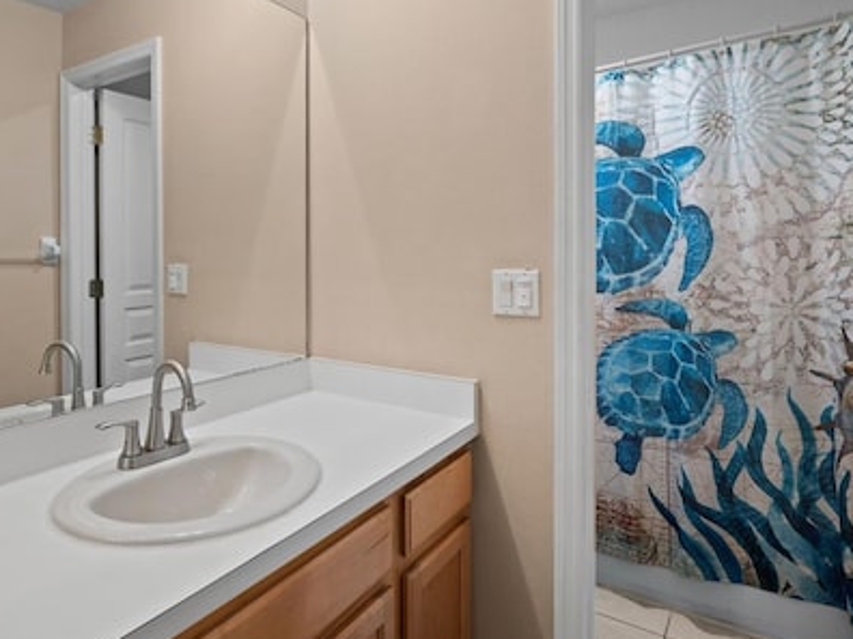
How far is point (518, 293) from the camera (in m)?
1.47
